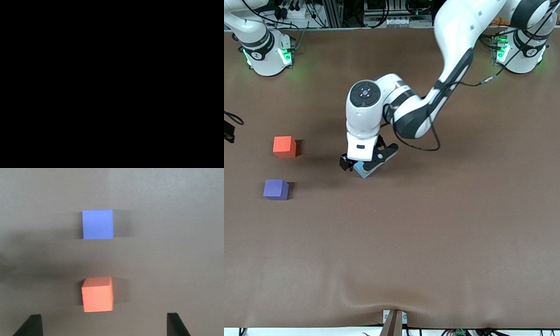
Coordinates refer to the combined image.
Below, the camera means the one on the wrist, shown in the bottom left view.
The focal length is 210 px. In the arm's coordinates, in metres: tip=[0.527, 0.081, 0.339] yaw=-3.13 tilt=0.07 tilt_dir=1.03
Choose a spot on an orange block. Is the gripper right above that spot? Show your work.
Orange block: at (97, 294)
Where the gripper would land: (117, 240)
Gap right in the picture: about -0.045 m
Gap up in the picture: about -0.110 m
Picture right, in the arm's axes = (cos(yaw), sin(yaw)) = (cos(-3.13), sin(-3.13)) = (-1.000, -0.012)
Picture up, in the arm's axes = (-sin(yaw), cos(yaw)) = (0.012, -1.000)
Move = gap right * picture right + gap up * picture up = -0.045 * (-1.000, -0.012) + (-0.110) * (0.012, -1.000) = (0.044, 0.111) m
Goal = tip + move = (0.527, 0.081) + (0.044, 0.111) = (0.571, 0.192) m
Distance to move = sqrt(0.044^2 + 0.111^2) = 0.119 m
Lined up (within 0.02 m)? 0.119 >= 0.02, so no
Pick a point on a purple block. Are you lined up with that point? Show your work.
Purple block: at (97, 224)
Where the gripper would land: (117, 240)
Gap right in the picture: about -0.039 m
Gap up in the picture: about 0.045 m
Picture right, in the arm's axes = (cos(yaw), sin(yaw)) = (cos(-3.13), sin(-3.13)) = (-1.000, -0.012)
Picture up, in the arm's axes = (-sin(yaw), cos(yaw)) = (0.012, -1.000)
Move = gap right * picture right + gap up * picture up = -0.039 * (-1.000, -0.012) + 0.045 * (0.012, -1.000) = (0.040, -0.045) m
Goal = tip + move = (0.527, 0.081) + (0.040, -0.045) = (0.567, 0.036) m
Distance to move = sqrt(0.040^2 + (-0.045)^2) = 0.060 m
Lined up (within 0.02 m)? 0.060 >= 0.02, so no
